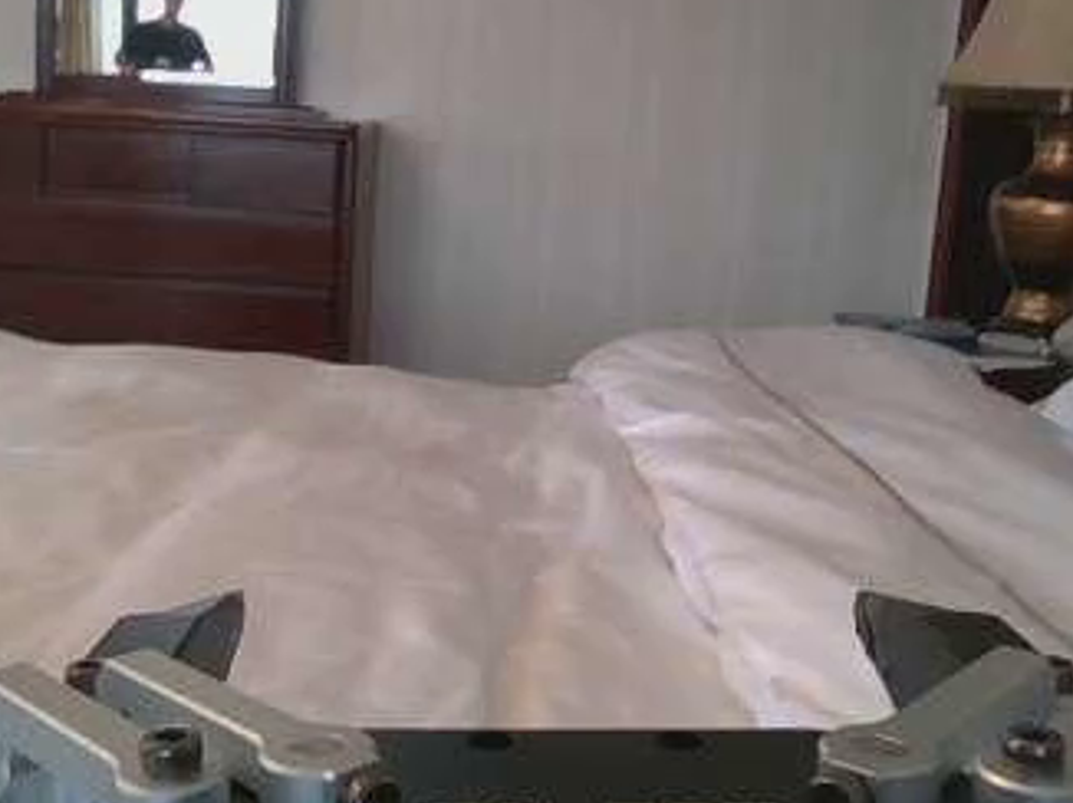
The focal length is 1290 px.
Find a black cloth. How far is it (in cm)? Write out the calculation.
Position in the image: (159, 47)
Endpoints: (127, 42), (206, 48)
Apparent size = sqrt((206 - 127)**2 + (48 - 42)**2) = 79 px
True size ~ 21.5 cm
Depth = focal length * true size / apparent size = 1290 * 21.5 / 79 = 351.1 cm
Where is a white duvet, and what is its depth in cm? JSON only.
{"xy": [643, 541], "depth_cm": 101.4}
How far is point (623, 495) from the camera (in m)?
1.117
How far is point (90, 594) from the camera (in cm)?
84.9
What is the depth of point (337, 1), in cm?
351.0
